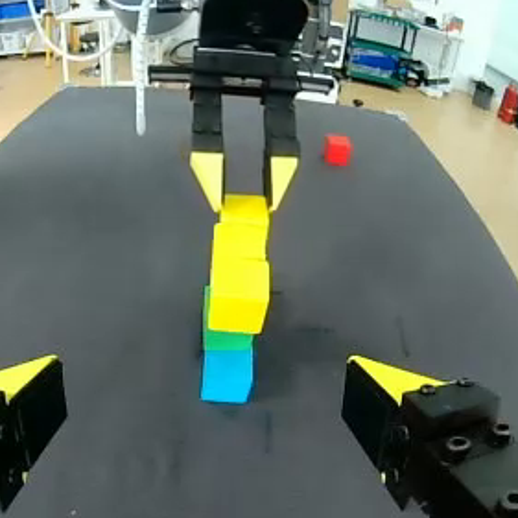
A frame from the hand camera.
If a tool sweeps the small solid green cube @ (212, 340) leftward in the camera image, does the small solid green cube @ (212, 340) get closer to the red cube @ (340, 146)?
Answer:
no
Reading across the image the way English is read, which one comes earlier, the red cube @ (340, 146) or the yellow cube @ (240, 281)?
Answer:
the yellow cube
Suppose both were swapped for identical balls at the same spots. Which ball would appear larger, the red cube @ (340, 146) or the small solid green cube @ (212, 340)?
Answer:
the small solid green cube
